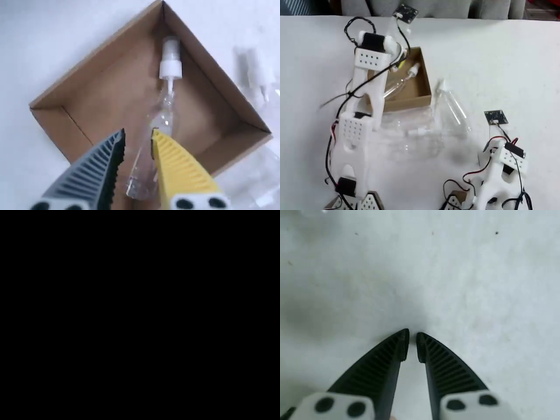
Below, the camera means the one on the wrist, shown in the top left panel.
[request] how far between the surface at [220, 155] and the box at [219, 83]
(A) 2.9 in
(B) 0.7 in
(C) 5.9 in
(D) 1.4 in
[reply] A
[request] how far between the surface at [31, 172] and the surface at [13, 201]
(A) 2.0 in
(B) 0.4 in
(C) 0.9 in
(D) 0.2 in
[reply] A
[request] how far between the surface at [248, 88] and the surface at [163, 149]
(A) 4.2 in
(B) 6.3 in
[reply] B
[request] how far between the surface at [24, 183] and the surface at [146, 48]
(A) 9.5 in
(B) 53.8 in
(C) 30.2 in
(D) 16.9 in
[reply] A
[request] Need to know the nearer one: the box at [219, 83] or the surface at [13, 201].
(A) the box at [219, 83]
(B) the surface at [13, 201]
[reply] A
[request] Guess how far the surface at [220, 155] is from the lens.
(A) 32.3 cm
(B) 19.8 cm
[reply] B
